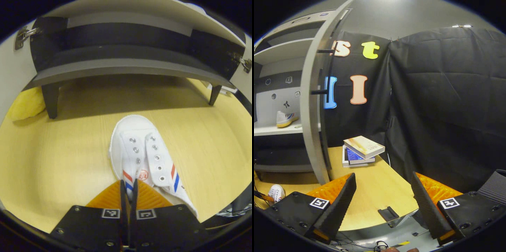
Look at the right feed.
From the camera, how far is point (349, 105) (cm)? From the lens, point (349, 105) is about 89.7 centimeters away.
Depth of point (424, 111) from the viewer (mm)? Point (424, 111) has a depth from the camera of 751 millimeters.
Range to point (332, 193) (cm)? The distance from the camera to point (332, 193) is 8.4 centimeters.
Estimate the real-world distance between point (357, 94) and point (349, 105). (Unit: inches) A string stretched from point (357, 94) to point (349, 105) would measure 5.2 inches.
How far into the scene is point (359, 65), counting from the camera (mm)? The camera sees point (359, 65) at a depth of 858 millimeters.
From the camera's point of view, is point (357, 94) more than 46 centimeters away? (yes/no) Yes
